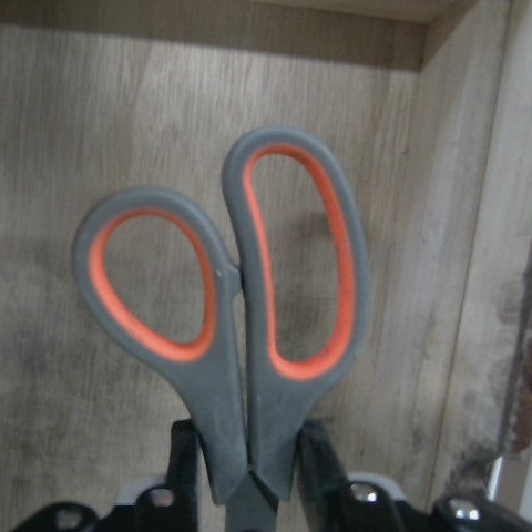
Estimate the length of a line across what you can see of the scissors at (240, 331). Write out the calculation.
Physical span ≈ 6.7 cm
Opposite edges: (167, 378), (366, 253)
Span in pixels = sqrt((366 - 167)^2 + (378 - 253)^2) = 235 px
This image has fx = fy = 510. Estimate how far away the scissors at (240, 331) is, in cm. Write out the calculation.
Distance from the camera = focal length * physical span / span in pixels = 510 * 6.7 / 235 = 14.5 cm
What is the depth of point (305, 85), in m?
0.183
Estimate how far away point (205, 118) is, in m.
0.184
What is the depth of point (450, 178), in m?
0.159
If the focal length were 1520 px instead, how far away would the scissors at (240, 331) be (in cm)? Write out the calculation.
Distance from the camera = focal length * physical span / span in pixels = 1520 * 6.7 / 235 = 43.3 cm
